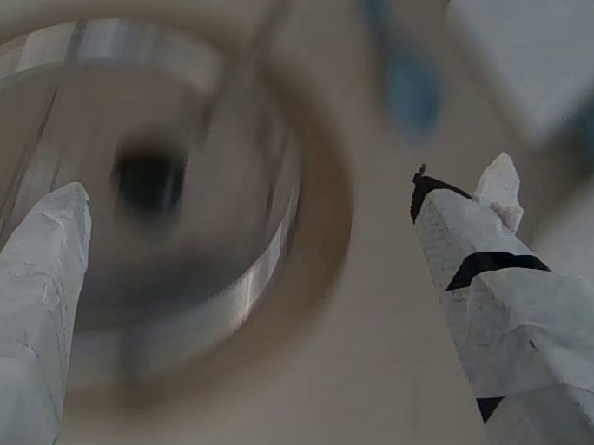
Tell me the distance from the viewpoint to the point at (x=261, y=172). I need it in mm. 355 mm
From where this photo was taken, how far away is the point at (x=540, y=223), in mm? 370 mm
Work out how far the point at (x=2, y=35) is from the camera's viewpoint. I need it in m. 0.37 m
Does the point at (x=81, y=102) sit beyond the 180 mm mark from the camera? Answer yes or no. yes
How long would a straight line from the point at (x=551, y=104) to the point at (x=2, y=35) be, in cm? 38 cm
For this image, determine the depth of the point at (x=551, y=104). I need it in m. 0.39 m
